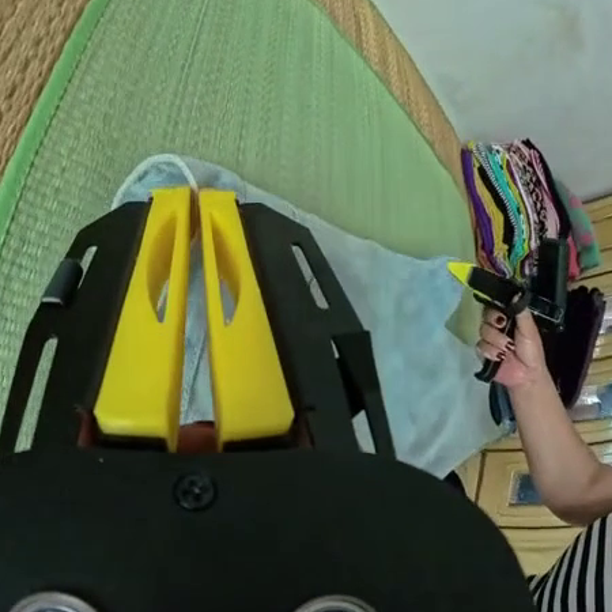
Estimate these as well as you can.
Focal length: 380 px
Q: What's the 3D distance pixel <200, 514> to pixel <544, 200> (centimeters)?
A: 141.8 centimeters.
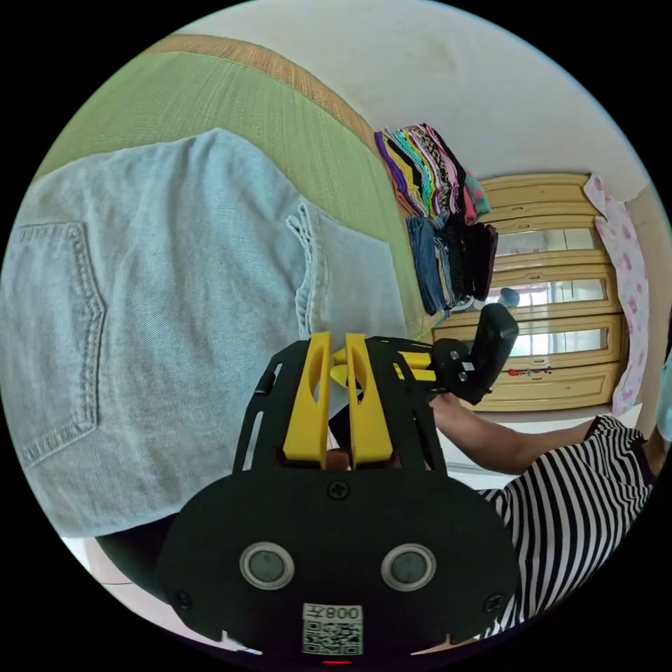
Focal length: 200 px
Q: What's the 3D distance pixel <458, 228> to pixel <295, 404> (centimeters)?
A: 127.9 centimeters.
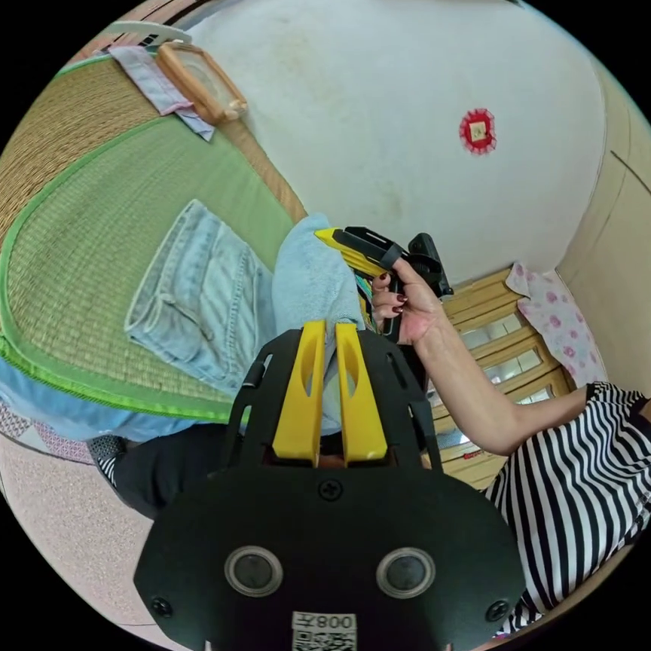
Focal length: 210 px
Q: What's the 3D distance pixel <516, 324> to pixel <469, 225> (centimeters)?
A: 109.8 centimeters.
